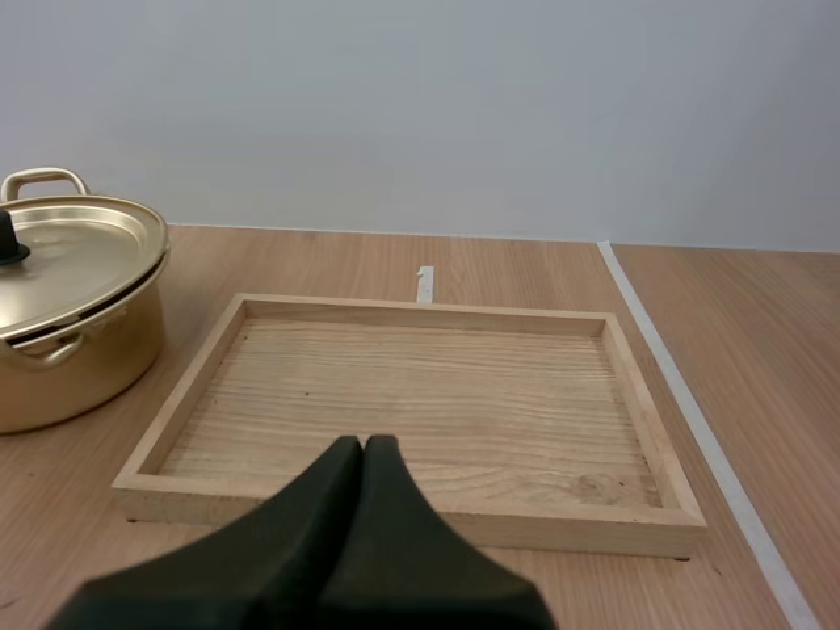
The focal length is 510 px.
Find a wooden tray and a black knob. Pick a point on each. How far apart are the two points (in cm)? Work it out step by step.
Wooden tray: at (520, 412), depth ≈ 28.8 cm
Black knob: at (13, 252), depth ≈ 27.7 cm
Gap in the image plane ≈ 29.4 cm
Depth gap = 28.8 - 27.7 = 1.1 cm
Distance = √(gap in the image plane² + depth gap²) = √(29.4² + 1.1²) = 29.4 cm
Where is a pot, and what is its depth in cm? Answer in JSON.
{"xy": [83, 256], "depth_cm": 28.9}
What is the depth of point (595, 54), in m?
0.39
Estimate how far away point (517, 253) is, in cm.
45.7
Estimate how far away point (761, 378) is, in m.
0.33
